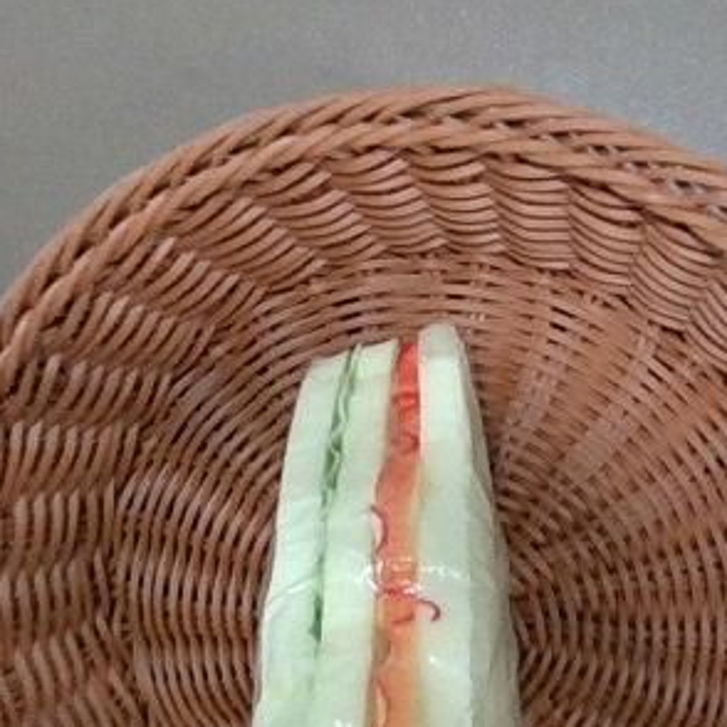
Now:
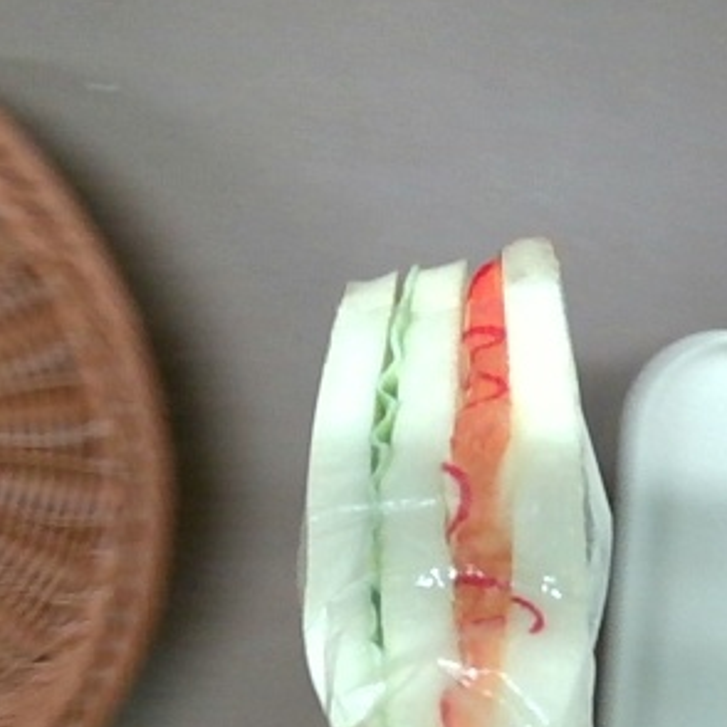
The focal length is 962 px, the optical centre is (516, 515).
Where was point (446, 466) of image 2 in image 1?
moved
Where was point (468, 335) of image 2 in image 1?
moved
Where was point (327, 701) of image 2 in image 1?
moved
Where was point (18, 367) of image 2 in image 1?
[714, 632]
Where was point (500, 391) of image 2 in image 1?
moved
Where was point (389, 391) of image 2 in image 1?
moved
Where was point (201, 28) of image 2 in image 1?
out of view
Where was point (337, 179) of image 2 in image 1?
out of view
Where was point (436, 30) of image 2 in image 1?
out of view
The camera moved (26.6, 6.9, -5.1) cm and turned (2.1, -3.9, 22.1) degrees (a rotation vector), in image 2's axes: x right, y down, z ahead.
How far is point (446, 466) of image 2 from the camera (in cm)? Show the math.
Same point in image 1: it moved, so can't triangulate
Depth by eye ≈ 17.0 cm
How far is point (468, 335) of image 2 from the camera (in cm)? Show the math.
Same point in image 1: it moved, so can't triangulate
Depth by eye ≈ 18.7 cm
